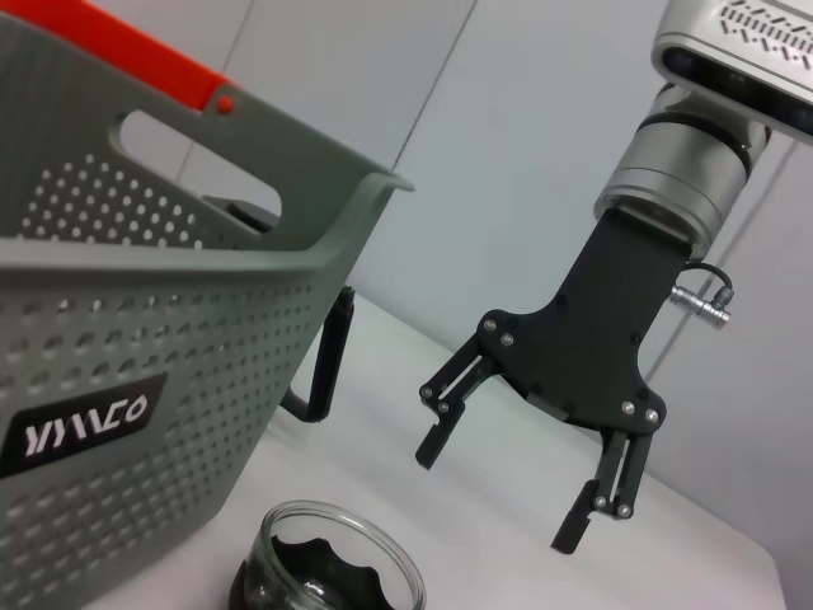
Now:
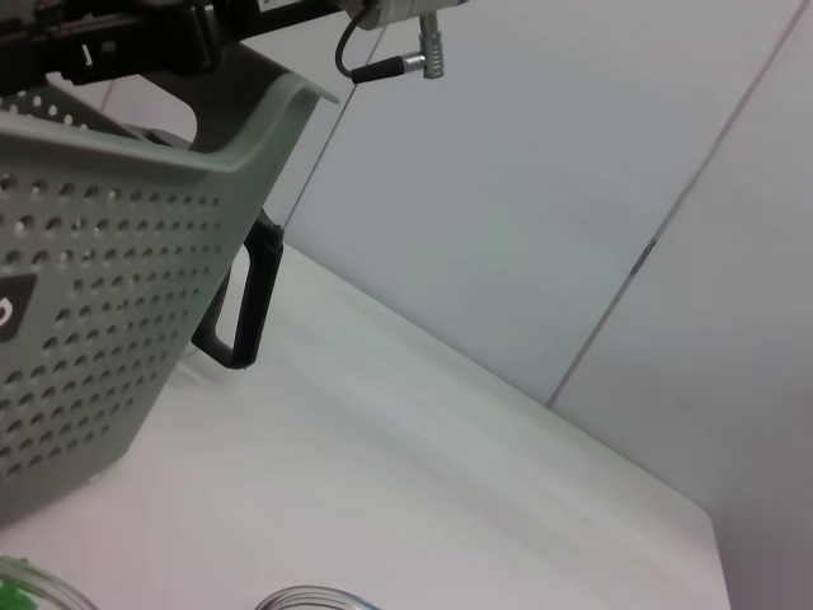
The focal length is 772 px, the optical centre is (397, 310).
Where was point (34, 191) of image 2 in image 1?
[171, 305]
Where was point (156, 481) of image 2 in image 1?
[247, 535]
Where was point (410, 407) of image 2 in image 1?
[472, 451]
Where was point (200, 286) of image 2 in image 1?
[291, 359]
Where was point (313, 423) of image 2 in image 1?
[382, 472]
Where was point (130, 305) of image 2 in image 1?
[236, 385]
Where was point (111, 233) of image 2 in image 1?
[226, 329]
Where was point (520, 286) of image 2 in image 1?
hidden
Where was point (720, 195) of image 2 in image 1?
[775, 234]
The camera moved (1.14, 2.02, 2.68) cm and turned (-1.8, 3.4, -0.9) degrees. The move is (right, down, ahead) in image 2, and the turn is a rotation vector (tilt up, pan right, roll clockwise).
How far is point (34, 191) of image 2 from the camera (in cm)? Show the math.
In image 1: (171, 305)
Lens distortion: small
Corrected for the turn = (171, 305) rotated by (1.8, -3.4, 0.9) degrees = (120, 276)
Disparity in x = 120 − 34 = 86 px
Pixels from centre = 120 − 397 = -277 px
Depth = (focal length × move right − pixels from centre × move ahead) ÷ disparity = (772 × 1.14 − (-277) × 2.68) ÷ 86 = (880.08 − (-742.36)) ÷ 86 = 1622.44 ÷ 86 = 18.9 cm
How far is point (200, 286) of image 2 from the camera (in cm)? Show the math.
In image 1: (291, 359)
Lens distortion: small
Corrected for the turn = (291, 359) rotated by (1.8, -3.4, 0.9) degrees = (244, 333)
Disparity in y = 333 − 286 = 47 px
Pixels from centre = 333 − 310 = 23 px
Depth = (focal length × move down − pixels from centre × move ahead) ÷ disparity = (772 × 2.02 − 23 × 2.68) ÷ 47 = (1559.44 − 61.64) ÷ 47 = 1497.8 ÷ 47 = 31.9 cm
